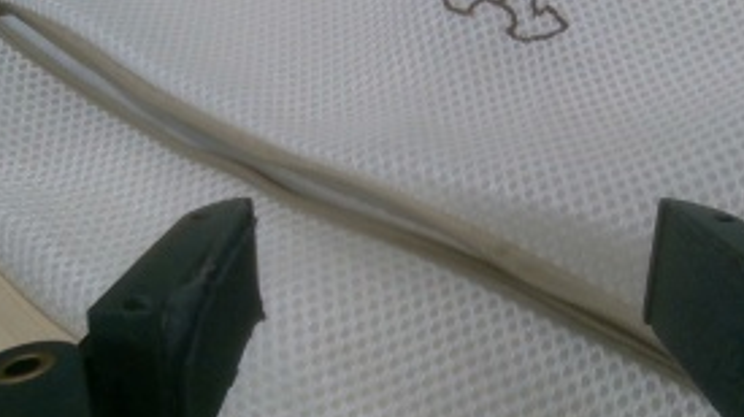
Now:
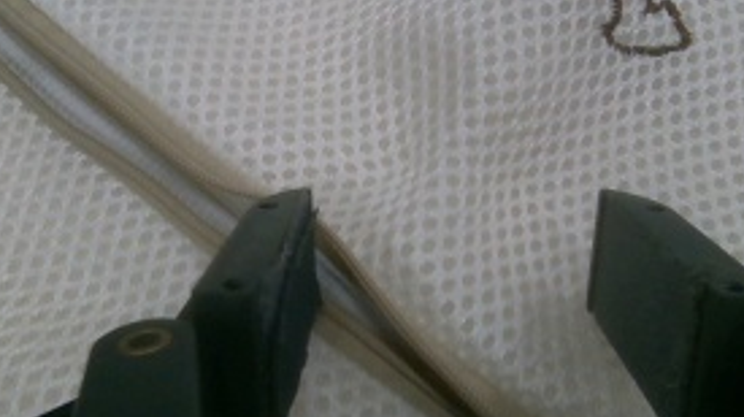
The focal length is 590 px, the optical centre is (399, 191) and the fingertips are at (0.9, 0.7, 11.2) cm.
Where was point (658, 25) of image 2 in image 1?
[544, 21]
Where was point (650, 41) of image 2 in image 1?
[541, 31]
